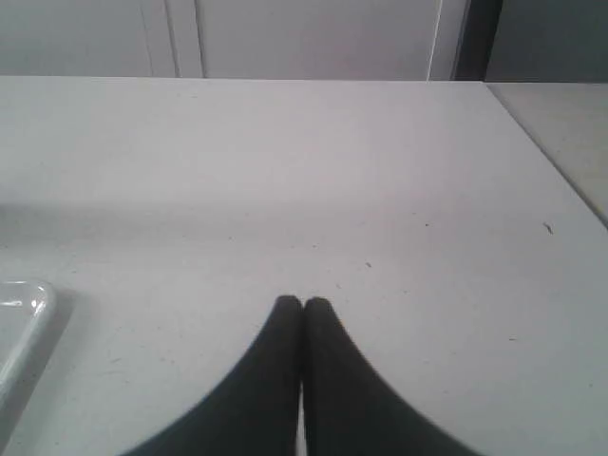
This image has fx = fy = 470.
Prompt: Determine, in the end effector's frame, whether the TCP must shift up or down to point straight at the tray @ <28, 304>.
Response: down

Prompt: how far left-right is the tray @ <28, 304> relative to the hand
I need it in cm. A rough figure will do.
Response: 19 left

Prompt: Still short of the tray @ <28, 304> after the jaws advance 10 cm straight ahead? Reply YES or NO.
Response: YES

